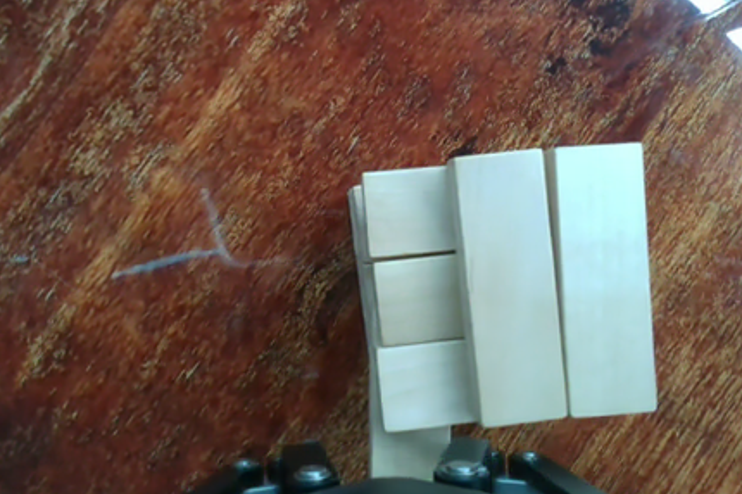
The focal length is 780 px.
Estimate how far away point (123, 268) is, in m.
0.306
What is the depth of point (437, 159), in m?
0.319
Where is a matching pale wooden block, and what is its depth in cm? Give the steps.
Location: (596, 173)
Edge pixels: (594, 147), (610, 413)
Apparent size = √((610 − 594)² + (413 − 147)²) = 266 px
Actual size ≈ 7.4 cm
Distance from the camera = focal length × actual size / apparent size = 780 × 7.4 / 266 = 21.7 cm
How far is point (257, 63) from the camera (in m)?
0.310
